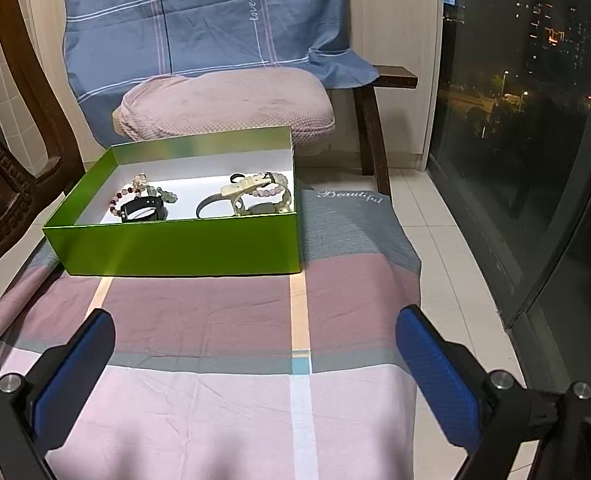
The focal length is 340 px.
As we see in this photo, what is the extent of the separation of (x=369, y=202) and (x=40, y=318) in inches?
16.28

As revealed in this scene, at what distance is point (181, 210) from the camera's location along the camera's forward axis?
42.0cm

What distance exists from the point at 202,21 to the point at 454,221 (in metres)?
1.053

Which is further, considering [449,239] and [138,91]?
[449,239]

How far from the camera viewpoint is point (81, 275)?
0.332m

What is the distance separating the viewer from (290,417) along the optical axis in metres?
0.222

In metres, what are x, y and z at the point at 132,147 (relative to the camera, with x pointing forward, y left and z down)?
(0.441, 0.237, -0.134)

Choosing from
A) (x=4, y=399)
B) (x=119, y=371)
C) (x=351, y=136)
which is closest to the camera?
(x=4, y=399)

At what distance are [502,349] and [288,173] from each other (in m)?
0.676

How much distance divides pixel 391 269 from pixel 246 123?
285mm

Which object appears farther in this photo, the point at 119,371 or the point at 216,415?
the point at 119,371

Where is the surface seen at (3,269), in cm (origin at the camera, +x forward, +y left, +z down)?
(31.3, 37.1, 4.7)

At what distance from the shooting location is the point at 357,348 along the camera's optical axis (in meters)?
0.263

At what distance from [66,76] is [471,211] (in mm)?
1580

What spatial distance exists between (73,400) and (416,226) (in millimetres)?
1087

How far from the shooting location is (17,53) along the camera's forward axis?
26.6cm

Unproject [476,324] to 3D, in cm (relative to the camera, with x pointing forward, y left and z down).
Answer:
(75.4, -46.5, 22.0)

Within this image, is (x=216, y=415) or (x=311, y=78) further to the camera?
(x=311, y=78)

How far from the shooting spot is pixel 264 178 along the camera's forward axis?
35.9cm

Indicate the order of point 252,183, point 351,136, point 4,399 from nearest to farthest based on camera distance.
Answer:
point 4,399, point 252,183, point 351,136

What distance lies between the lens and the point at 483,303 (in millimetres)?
800

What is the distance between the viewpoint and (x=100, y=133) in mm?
896

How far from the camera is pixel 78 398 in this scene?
74 millimetres
